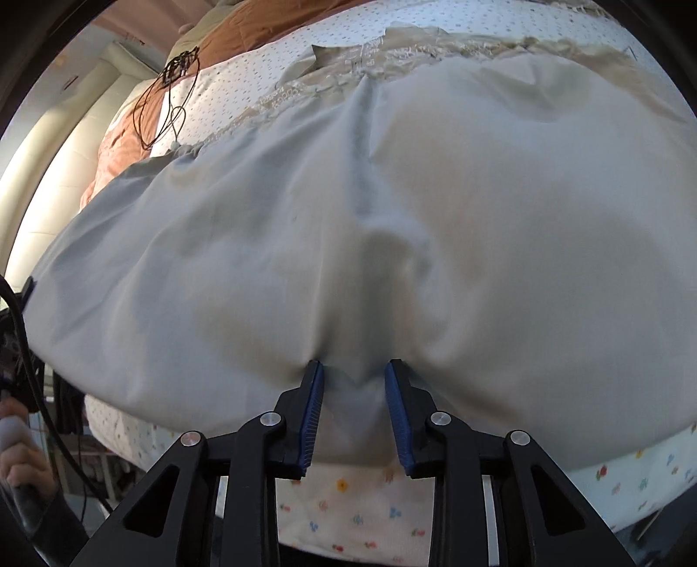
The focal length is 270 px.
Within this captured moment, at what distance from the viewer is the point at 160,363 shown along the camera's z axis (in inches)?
5.48

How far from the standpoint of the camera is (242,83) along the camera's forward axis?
35.9cm

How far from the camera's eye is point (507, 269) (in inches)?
3.86

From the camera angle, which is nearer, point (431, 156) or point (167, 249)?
point (431, 156)

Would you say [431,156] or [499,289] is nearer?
[499,289]

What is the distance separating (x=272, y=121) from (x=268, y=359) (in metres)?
0.213

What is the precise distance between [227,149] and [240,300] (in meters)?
0.170

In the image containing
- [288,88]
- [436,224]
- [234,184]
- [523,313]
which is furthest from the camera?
[288,88]

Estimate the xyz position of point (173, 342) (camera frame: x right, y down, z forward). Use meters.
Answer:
(-0.113, 0.027, 0.142)

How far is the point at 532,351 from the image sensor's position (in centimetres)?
9.0

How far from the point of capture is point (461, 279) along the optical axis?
107mm

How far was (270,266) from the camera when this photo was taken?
138mm

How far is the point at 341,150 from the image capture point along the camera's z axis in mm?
145

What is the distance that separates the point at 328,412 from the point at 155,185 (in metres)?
0.295

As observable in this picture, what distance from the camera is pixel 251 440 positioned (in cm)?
6.5

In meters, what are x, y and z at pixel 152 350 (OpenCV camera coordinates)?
(-0.137, 0.034, 0.145)

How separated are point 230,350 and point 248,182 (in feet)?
0.371
